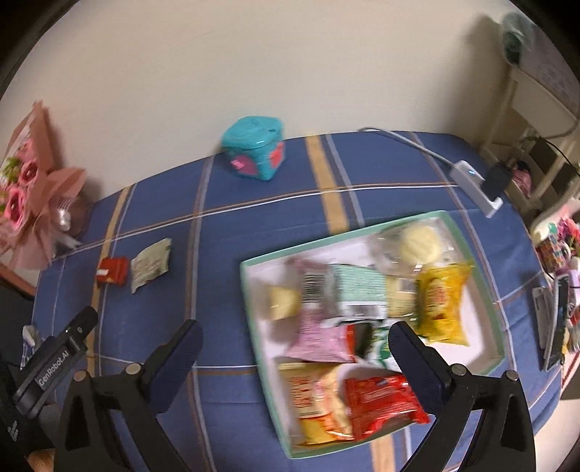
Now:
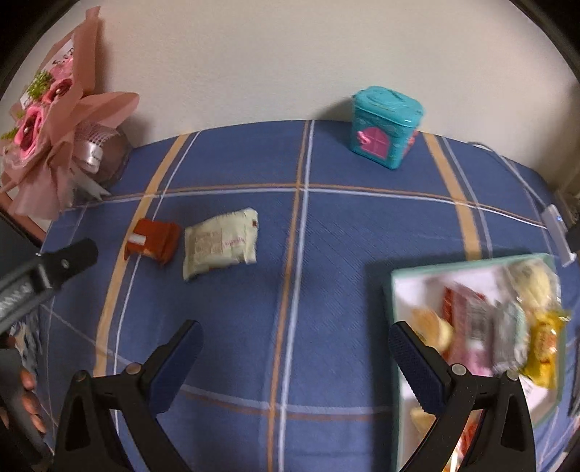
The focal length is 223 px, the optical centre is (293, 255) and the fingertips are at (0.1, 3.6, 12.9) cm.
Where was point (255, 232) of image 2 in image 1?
[167, 253]
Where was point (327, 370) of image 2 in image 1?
[217, 338]
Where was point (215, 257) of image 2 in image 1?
[146, 274]
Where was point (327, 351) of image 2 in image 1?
[216, 325]
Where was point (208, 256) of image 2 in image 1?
[144, 274]
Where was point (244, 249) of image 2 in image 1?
[161, 266]
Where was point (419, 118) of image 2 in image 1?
[273, 135]
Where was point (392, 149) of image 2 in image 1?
[258, 167]
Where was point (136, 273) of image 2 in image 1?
[106, 296]
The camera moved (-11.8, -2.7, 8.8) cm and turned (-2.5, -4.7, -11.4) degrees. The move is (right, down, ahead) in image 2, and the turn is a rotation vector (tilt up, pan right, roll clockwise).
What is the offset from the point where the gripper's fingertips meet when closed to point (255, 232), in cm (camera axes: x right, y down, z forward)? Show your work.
In image 1: (167, 253)
Lens distortion: too large to triangulate
Depth by eye ≈ 22.2 cm
Right of the camera = (x - centre x) · depth / focal length = (255 - 293) · 22.2 / 223 = -3.8 cm
Down from the camera = (y - centre y) · depth / focal length = (232 - 255) · 22.2 / 223 = -2.3 cm
Offset = (right, down, depth) - fingertips = (-3.8, -2.3, 22.2) - (0.1, 3.6, 12.9) = (-3.9, -5.9, 9.3) cm
Is that point where the fingertips would close? no
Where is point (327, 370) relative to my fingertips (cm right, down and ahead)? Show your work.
In image 1: (217, 338)
Lens distortion: too large to triangulate
Depth by eye ≈ 17.1 cm
Right of the camera ≈ 2.8 cm
Down from the camera ≈ 9.8 cm
Offset = (right, down, depth) - fingertips = (2.8, 9.8, 17.1) - (0.1, 3.6, 12.9) = (2.7, 6.2, 4.2) cm
Is that point where the fingertips would close? no
